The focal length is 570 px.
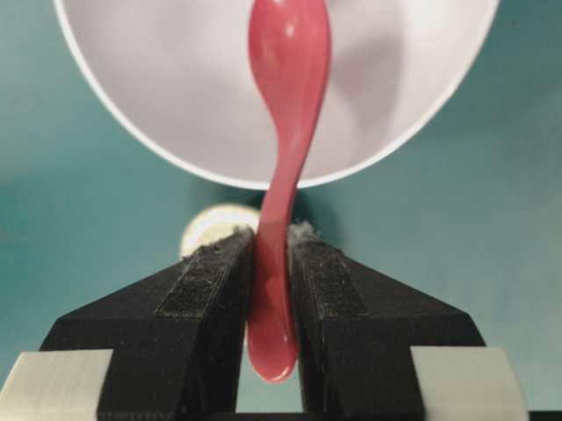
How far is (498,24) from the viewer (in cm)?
22.9

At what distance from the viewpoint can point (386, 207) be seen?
0.890ft

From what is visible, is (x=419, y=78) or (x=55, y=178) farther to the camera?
(x=55, y=178)

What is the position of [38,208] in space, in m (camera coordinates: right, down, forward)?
(-0.146, -0.006, 0.348)

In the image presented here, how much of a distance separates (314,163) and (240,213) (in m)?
0.077

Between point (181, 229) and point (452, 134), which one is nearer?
point (452, 134)

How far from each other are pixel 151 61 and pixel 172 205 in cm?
9.4

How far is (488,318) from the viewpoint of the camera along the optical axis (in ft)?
0.896

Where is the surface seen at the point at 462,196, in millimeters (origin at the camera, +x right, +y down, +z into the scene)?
(83, -10, 257)

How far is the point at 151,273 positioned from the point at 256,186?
137 mm

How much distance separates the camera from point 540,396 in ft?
0.912

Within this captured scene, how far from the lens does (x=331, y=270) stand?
11.4 cm

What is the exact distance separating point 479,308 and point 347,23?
0.146 meters

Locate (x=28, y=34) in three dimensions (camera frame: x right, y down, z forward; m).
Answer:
(-0.135, -0.100, 0.308)

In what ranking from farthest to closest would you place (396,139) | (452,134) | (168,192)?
(168,192)
(452,134)
(396,139)

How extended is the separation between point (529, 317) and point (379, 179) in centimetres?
9.5

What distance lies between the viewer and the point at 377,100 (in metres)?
0.219

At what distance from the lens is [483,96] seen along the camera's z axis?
0.240 m

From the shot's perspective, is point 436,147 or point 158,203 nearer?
point 436,147

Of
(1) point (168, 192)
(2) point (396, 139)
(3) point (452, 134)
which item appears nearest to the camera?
(2) point (396, 139)

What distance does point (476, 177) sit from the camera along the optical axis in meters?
0.252

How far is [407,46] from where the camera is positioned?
8.61 inches

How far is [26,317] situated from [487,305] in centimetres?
29.4
